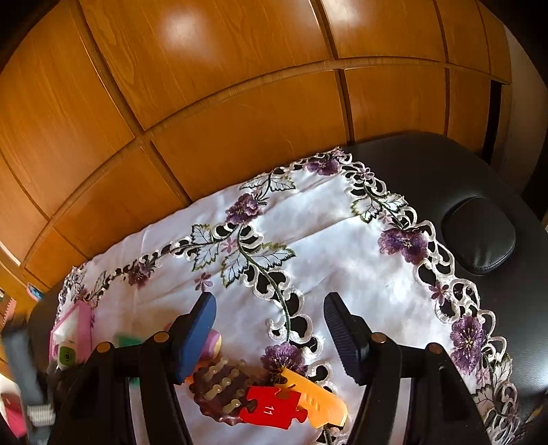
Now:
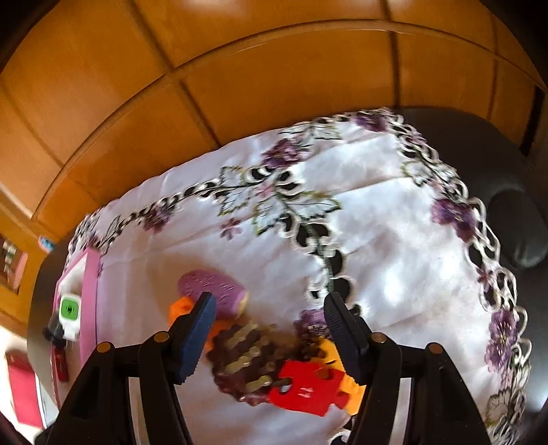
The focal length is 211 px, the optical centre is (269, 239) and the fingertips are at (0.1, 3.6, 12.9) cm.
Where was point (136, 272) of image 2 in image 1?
[125, 323]
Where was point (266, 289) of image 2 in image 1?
[235, 331]
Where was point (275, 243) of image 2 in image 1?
[241, 292]
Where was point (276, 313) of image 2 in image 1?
[245, 351]
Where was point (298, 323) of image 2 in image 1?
[264, 358]
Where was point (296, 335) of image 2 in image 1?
[264, 367]
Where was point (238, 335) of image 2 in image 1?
[212, 369]
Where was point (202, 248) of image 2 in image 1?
[180, 300]
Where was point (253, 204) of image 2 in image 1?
[221, 259]
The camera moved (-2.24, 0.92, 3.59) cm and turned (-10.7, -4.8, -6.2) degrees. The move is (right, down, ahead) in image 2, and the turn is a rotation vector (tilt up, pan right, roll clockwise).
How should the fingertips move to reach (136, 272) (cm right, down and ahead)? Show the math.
In image 1: (125, 323)
Lens distortion: too large to triangulate
Estimated depth ≈ 24.8 cm
Right of the camera ≈ -18.4 cm
Down from the camera ≈ 4.6 cm
From the fingertips = (right, down, depth) - fingertips = (-18.4, 4.6, 24.8) - (0.1, 3.6, 12.9) = (-18.5, 1.0, 11.9) cm
Between the fingers? no
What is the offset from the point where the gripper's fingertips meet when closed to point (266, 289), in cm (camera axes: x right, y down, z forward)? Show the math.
In image 1: (235, 331)
Lens distortion: too large to triangulate
Estimated depth ≈ 18.7 cm
Right of the camera = (x - centre x) × depth / focal length = (266 - 269) × 18.7 / 211 = -0.3 cm
Down from the camera = (y - centre y) × depth / focal length = (289 - 239) × 18.7 / 211 = 4.4 cm
From the fingertips = (right, down, depth) - fingertips = (-0.3, 4.4, 18.7) - (0.1, 3.6, 12.9) = (-0.4, 0.8, 5.8) cm
Between the fingers? no
